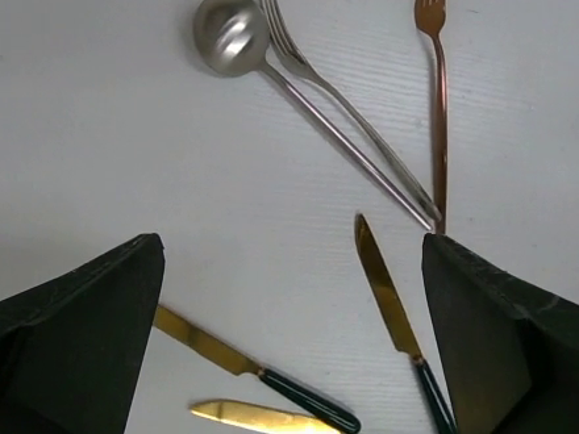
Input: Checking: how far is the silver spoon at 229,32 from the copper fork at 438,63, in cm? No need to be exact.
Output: It comes to 15 centimeters.
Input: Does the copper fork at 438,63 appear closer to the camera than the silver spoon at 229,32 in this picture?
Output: no
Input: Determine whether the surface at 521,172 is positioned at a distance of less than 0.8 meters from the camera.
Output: yes
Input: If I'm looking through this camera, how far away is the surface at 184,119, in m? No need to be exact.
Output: About 0.32 meters.
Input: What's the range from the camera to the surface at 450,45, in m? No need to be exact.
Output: Approximately 0.35 meters.
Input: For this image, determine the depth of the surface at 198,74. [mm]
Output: Around 320 millimeters.
